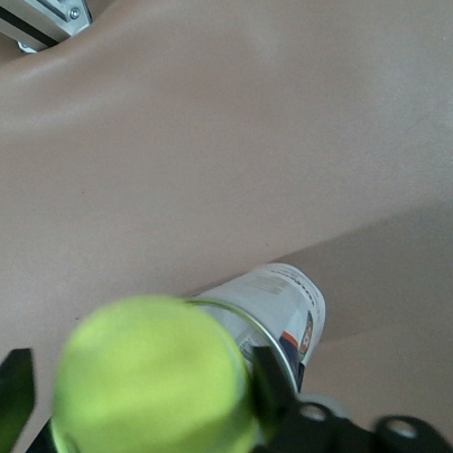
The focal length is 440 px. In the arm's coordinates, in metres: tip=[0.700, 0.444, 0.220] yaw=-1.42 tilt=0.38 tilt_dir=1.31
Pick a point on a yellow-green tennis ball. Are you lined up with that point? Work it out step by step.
Yellow-green tennis ball: at (151, 396)
Where the gripper would land: (142, 360)
Offset right in the image ≈ 0.017 m
Offset up in the image ≈ 0.000 m
Image right, in the arm's axes = (cos(yaw), sin(yaw)) = (cos(-1.42), sin(-1.42)) = (0.150, -0.989)
Image up, in the arm's axes = (-sin(yaw), cos(yaw)) = (0.989, 0.150)
Move = offset right * image right + offset up * image up = 0.017 * (0.150, -0.989) + 0.000 * (0.989, 0.150) = (0.003, -0.017) m
Target = tip + move = (0.700, 0.444) + (0.003, -0.017) = (0.703, 0.427) m
Distance to move = sqrt(0.003^2 + (-0.017)^2) = 0.017 m
Lined up (within 0.02 m)? 0.017 < 0.02, so yes
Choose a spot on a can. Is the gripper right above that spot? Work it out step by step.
Can: at (271, 306)
Where the gripper would land: (142, 360)
Offset right in the image ≈ 0.042 m
Offset up in the image ≈ 0.011 m
Image right, in the arm's axes = (cos(yaw), sin(yaw)) = (cos(-1.42), sin(-1.42)) = (0.150, -0.989)
Image up, in the arm's axes = (-sin(yaw), cos(yaw)) = (0.989, 0.150)
Move = offset right * image right + offset up * image up = 0.042 * (0.150, -0.989) + 0.011 * (0.989, 0.150) = (0.017, -0.040) m
Target = tip + move = (0.700, 0.444) + (0.017, -0.040) = (0.717, 0.404) m
Distance to move = sqrt(0.017^2 + (-0.040)^2) = 0.043 m
Lined up (within 0.02 m)? 0.043 >= 0.02, so no
